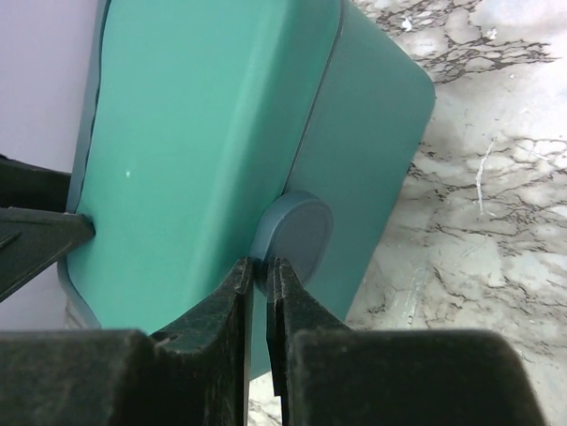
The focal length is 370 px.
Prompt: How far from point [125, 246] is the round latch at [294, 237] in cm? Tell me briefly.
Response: My estimate is 9.1 centimeters.

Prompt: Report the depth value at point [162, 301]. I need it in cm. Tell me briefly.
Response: Estimated at 16.3 centimeters.

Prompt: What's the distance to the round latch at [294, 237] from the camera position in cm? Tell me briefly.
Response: It's about 15.1 centimeters away.

